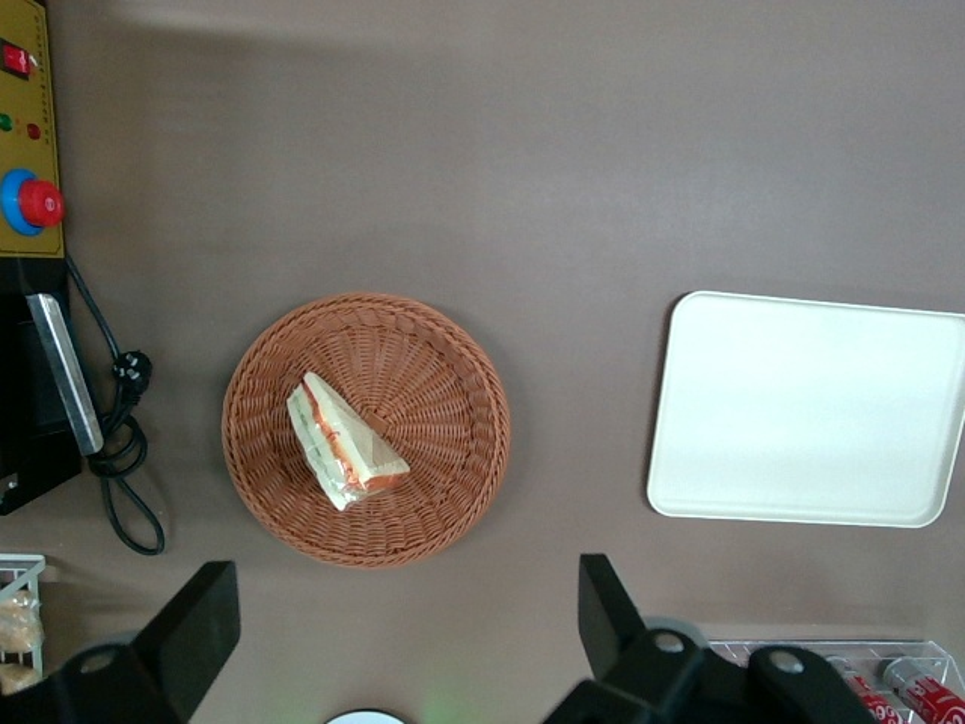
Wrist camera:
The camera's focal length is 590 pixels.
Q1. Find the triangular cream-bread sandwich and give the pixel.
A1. column 343, row 444

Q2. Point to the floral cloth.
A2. not found

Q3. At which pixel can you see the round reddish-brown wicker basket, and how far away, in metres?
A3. column 438, row 355, 0.632 m

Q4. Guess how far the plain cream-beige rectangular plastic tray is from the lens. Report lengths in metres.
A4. 0.686 m

